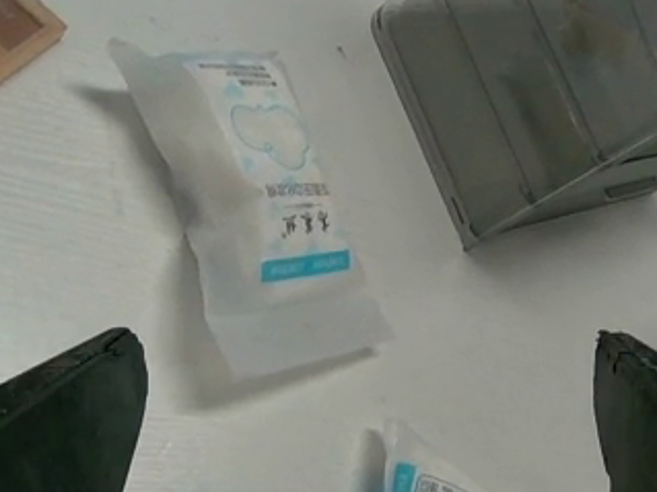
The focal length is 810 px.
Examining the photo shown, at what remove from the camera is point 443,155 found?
0.508m

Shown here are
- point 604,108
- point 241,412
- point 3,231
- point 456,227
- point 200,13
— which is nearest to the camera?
point 3,231

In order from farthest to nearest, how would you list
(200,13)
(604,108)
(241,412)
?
(200,13) → (604,108) → (241,412)

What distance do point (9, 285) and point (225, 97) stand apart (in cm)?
12.4

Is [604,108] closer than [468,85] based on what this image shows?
Yes

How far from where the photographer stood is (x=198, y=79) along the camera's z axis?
14.72 inches

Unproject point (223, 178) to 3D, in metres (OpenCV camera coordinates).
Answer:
(-0.046, -0.030, 0.365)

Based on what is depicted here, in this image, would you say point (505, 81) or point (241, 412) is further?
point (505, 81)

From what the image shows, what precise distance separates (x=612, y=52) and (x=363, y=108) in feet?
0.509

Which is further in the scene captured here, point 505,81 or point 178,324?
point 505,81

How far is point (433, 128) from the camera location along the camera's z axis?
0.510 meters

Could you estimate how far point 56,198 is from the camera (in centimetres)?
36.6

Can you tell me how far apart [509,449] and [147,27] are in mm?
305

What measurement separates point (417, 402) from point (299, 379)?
2.89 inches

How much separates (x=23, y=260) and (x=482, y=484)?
0.260 m

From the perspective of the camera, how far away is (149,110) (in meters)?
0.384

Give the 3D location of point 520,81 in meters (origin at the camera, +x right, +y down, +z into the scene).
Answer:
(0.110, -0.094, 0.456)

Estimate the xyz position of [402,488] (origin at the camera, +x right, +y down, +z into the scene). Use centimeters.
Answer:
(3.5, 11.3, 37.3)

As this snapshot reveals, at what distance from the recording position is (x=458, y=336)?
470 millimetres

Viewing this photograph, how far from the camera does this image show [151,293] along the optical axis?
0.373 meters

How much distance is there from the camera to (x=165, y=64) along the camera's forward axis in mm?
377

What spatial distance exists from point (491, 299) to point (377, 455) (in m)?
0.140

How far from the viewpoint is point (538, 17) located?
439mm
